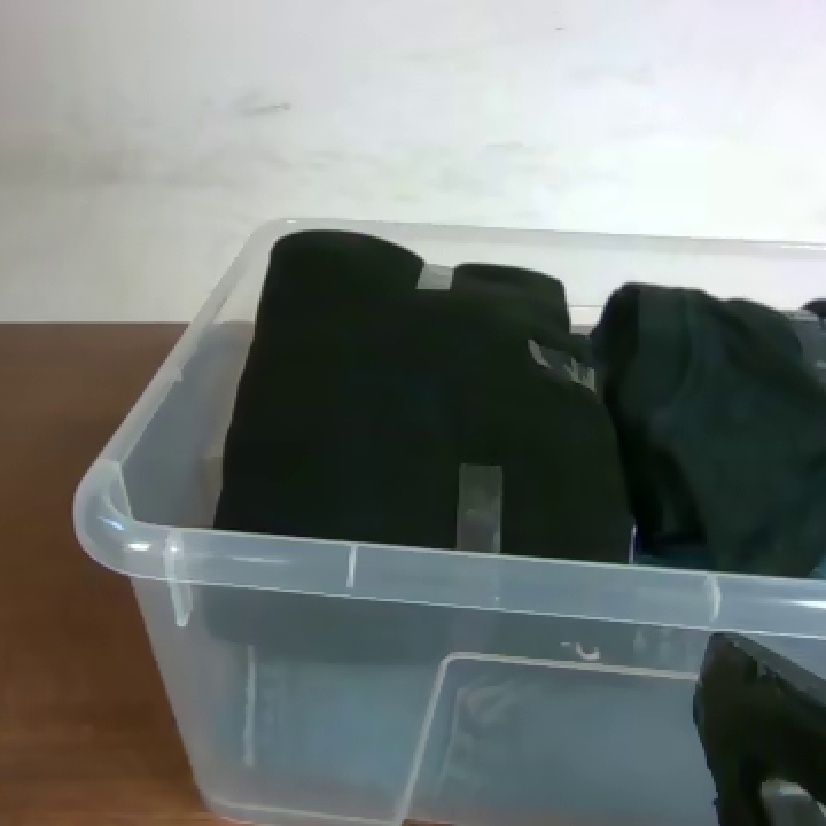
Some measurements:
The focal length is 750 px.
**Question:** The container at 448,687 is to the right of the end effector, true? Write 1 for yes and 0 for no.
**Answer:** 1

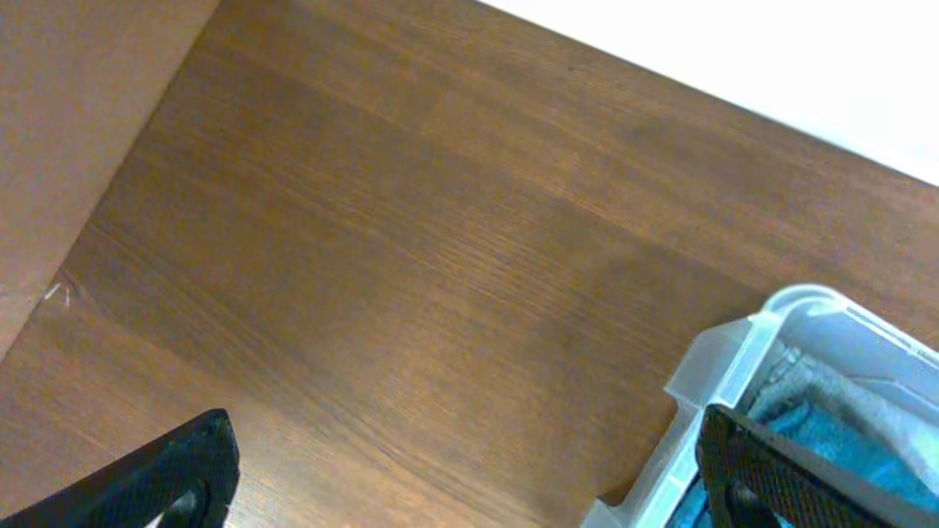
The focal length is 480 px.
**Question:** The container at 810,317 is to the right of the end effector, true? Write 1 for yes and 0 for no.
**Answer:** 1

